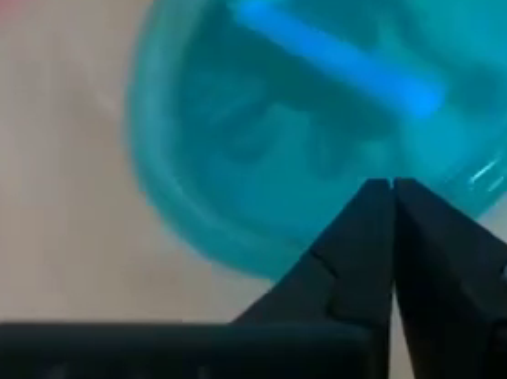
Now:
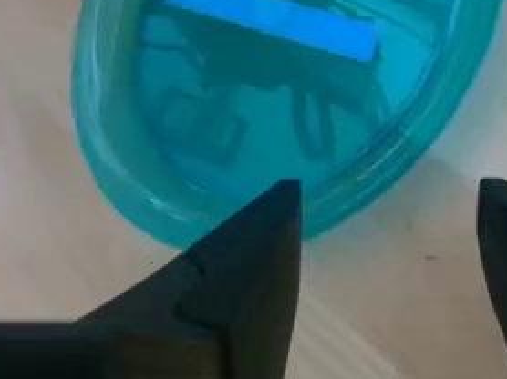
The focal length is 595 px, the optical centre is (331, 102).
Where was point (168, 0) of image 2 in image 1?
[234, 17]
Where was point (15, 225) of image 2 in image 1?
[32, 194]
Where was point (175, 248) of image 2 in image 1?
[192, 253]
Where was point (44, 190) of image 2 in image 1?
[70, 167]
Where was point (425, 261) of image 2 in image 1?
hidden
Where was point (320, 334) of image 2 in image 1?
hidden
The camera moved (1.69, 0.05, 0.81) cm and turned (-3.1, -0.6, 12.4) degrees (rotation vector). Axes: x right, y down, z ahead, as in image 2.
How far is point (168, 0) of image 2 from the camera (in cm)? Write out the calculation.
Match in image 1: (234, 17)
Lens distortion: small
Corrected for the turn = (234, 17) rotated by (3.1, 0.6, -12.4) degrees = (220, 7)
Parallax in x = 220 − 168 = 52 px
Pixels from centre = 220 − 331 = -111 px
Depth = (focal length × move right − pixels from centre × move ahead) / parallax = (595 × 1.69 − (-111) × 0.81) / 52 = (1005.55 − (-89.91)) / 52 = 1095.46 / 52 = 21.1 cm
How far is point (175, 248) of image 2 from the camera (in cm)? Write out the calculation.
Match in image 1: (192, 253)
Lens distortion: small
Corrected for the turn = (192, 253) rotated by (3.1, 0.6, -12.4) degrees = (232, 244)
Parallax in x = 232 − 175 = 57 px
Pixels from centre = 232 − 331 = -99 px
Depth = (focal length × move right − pixels from centre × move ahead) / parallax = (595 × 1.69 − (-99) × 0.81) / 57 = (1005.55 − (-80.19)) / 57 = 1085.74 / 57 = 19.0 cm
